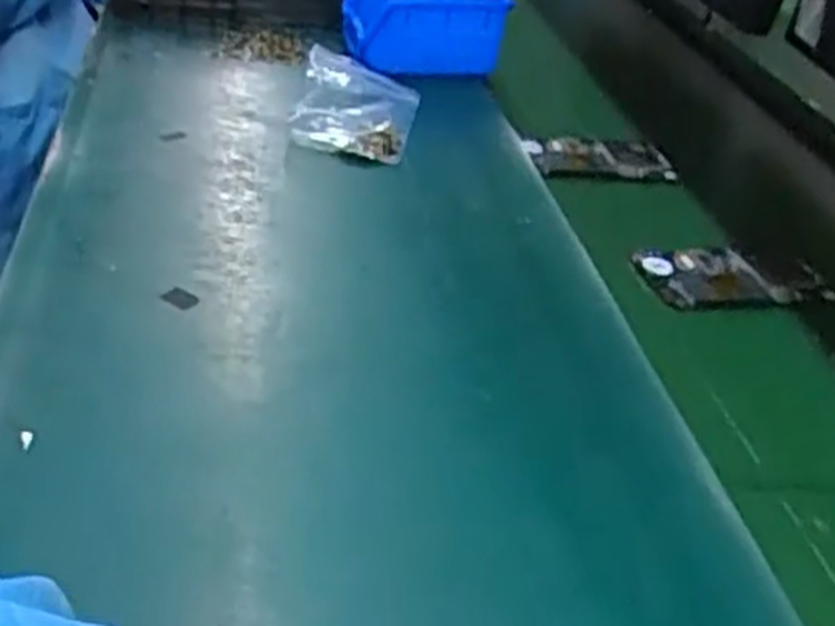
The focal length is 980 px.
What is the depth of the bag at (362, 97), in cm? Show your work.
Endpoints: (297, 101), (410, 132)
Actual span ~ 9.1 cm
Span in the image = sqrt((410 - 297)**2 + (132 - 101)**2) = 117 px
Depth = focal length * actual span / span in the image = 980 * 9.1 / 117 = 76.2 cm
